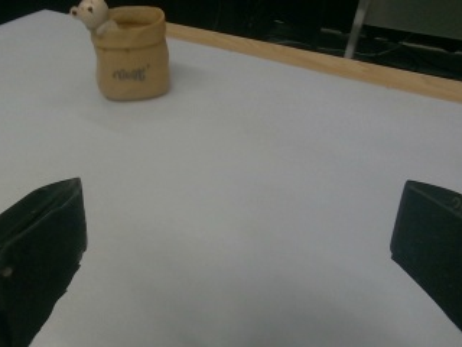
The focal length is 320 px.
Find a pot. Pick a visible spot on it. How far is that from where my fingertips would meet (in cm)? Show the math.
Where the fingertips would meet: at (230, 191), depth ≈ 11.2 cm
Pot: at (133, 61), depth ≈ 31.2 cm
Forward = object depth - fingertip depth = 31.2 - 11.2 = 20.0 cm
Right of the fingertips ≈ -8.1 cm
Down from the fingertips ≈ -11.8 cm
Total distance = √(forward² + right² + down²) = √(20.0² + (-8.1)² + (-11.8)²) = 24.6 cm
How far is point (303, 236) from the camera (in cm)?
21.4
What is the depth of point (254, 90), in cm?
35.3
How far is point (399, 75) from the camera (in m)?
0.407
